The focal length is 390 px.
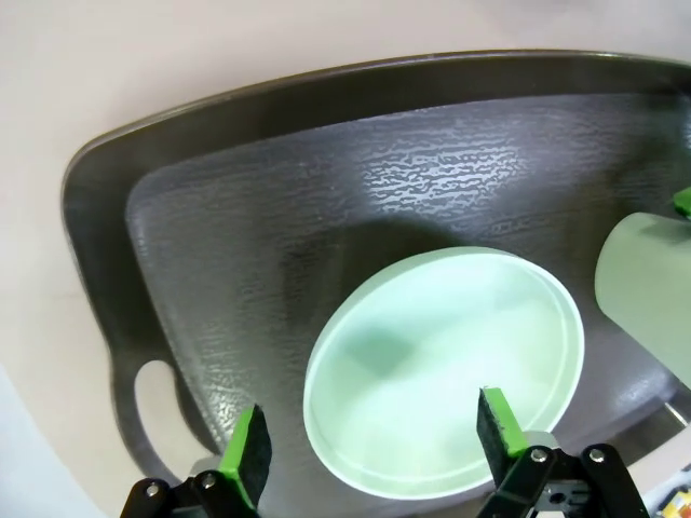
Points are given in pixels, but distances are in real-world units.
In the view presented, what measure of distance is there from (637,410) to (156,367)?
33.8 centimetres

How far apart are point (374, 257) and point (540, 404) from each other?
0.102 meters

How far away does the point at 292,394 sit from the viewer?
0.629 ft

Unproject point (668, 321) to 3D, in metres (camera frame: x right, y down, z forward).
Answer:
(0.148, 0.026, 0.135)

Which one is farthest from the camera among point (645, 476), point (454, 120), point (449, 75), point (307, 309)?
point (645, 476)

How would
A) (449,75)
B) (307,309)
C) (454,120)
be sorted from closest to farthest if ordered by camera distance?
1. (449,75)
2. (454,120)
3. (307,309)

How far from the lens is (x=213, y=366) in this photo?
0.598ft

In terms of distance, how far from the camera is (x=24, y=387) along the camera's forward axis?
182mm

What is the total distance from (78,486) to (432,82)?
0.341 metres

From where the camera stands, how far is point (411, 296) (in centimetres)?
16.8

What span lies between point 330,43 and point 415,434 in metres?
0.182

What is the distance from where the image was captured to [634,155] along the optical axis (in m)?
0.169

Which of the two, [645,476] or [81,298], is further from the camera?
[645,476]

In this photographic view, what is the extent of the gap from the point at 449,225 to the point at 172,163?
0.124m

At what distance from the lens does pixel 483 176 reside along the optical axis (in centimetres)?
16.5

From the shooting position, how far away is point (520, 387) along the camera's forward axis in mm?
166

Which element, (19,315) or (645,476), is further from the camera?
(645,476)

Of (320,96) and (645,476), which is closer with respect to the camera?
(320,96)

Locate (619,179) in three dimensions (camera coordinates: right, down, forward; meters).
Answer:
(0.148, -0.046, 0.172)

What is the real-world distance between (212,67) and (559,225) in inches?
7.04

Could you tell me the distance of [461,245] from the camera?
0.571ft

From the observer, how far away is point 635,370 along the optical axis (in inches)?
8.58

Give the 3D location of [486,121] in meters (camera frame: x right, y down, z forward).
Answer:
(0.062, -0.063, 0.158)
